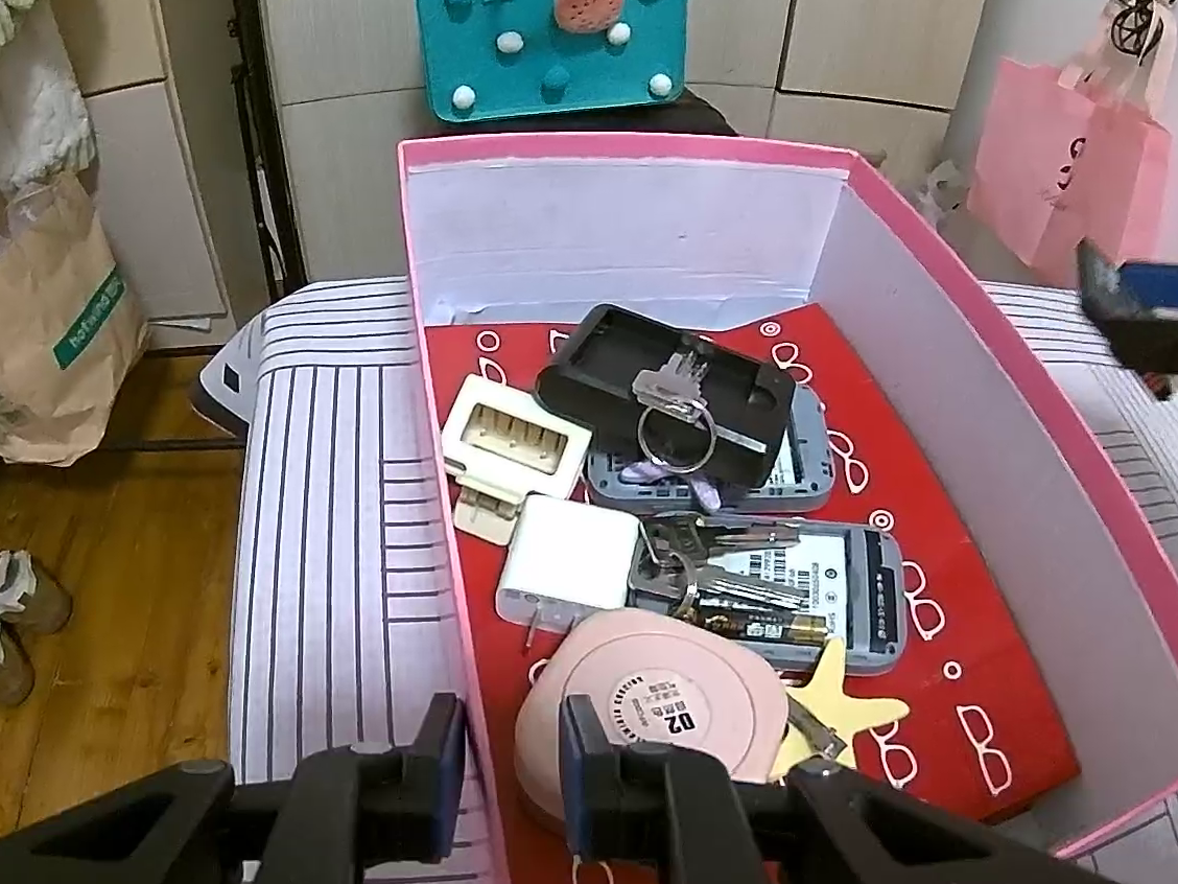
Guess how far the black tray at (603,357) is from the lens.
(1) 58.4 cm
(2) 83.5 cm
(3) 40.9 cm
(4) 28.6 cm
4
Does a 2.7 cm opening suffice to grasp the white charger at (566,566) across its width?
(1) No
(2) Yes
1
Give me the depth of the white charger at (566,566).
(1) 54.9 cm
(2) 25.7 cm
2
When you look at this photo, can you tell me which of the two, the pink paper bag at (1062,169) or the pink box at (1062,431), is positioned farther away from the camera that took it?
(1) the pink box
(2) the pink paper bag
2
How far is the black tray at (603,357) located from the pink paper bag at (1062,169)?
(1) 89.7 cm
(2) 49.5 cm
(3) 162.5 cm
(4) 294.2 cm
1
